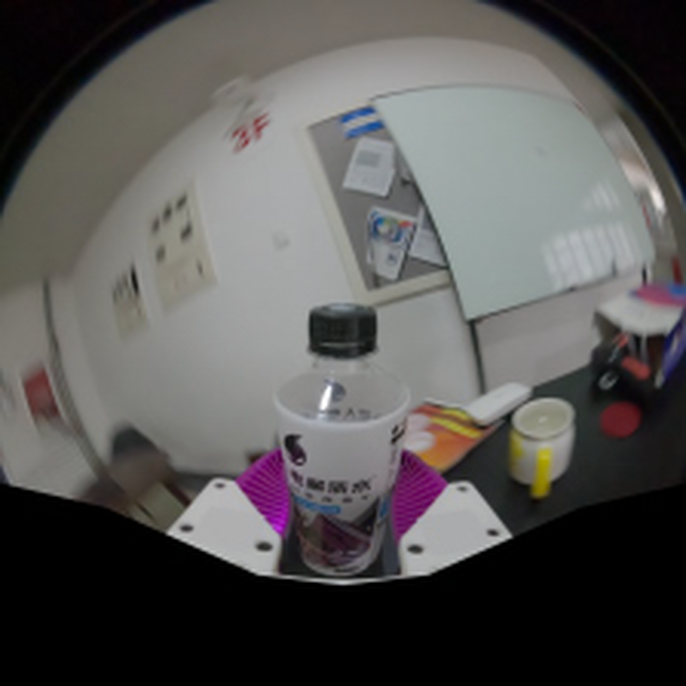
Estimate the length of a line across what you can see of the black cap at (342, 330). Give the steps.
Actual span ≈ 2.4 cm
Opposite edges: (310, 330), (375, 330)
Apparent span = 375 − 310 = 65 px
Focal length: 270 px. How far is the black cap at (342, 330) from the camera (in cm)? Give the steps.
Distance from the camera = focal length × actual span ÷ apparent span = 270 × 2.4 ÷ 65 = 10.0 cm
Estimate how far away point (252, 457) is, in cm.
92.2
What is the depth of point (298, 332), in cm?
132.5
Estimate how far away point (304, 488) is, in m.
0.102
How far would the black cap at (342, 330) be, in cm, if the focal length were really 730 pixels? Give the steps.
Distance from the camera = focal length × actual span ÷ apparent span = 730 × 2.4 ÷ 65 = 27.0 cm
